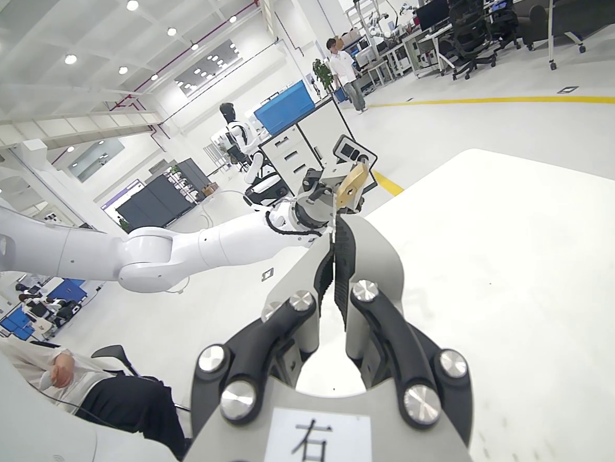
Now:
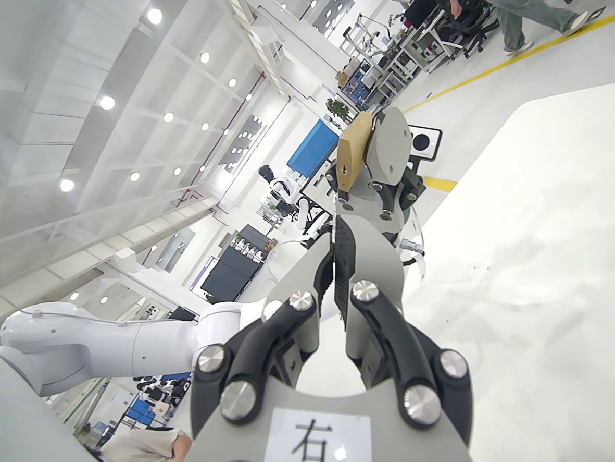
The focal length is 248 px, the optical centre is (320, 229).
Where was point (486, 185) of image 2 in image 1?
[420, 206]
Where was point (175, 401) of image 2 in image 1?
[59, 321]
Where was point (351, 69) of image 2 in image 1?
[350, 39]
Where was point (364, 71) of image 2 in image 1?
[361, 48]
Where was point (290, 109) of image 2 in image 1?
[274, 52]
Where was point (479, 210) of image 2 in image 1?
[408, 225]
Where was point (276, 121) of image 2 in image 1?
[254, 58]
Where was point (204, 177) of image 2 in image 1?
[154, 88]
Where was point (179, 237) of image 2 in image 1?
[104, 146]
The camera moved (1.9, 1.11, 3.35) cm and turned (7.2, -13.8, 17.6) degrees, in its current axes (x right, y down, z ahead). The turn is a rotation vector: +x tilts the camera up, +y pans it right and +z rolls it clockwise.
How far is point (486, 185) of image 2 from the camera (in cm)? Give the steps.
Match in image 1: (420, 206)
Lens distortion: small
Corrected for the turn = (420, 206) rotated by (-7.2, 13.8, -17.6) degrees = (487, 193)
Shift in y = 193 − 185 = 8 px, too small to triangulate
Estimated depth ≈ 45.2 cm
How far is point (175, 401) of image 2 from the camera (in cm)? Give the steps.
Match in image 1: (59, 321)
Lens distortion: too large to triangulate
Estimated depth ≈ 505.2 cm
